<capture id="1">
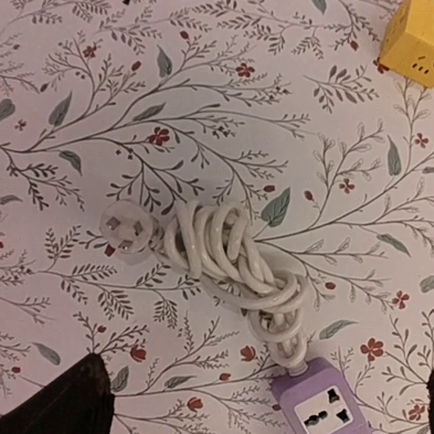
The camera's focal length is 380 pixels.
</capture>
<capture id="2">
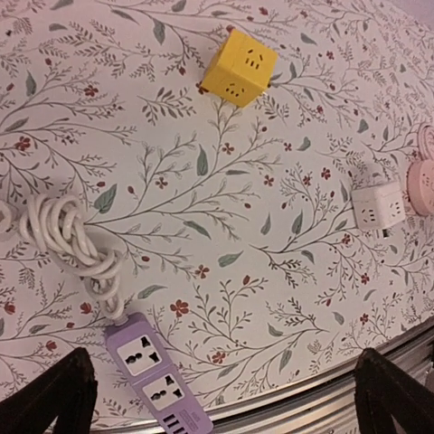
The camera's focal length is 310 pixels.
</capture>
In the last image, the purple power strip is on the left.
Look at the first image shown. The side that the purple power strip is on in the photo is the right.
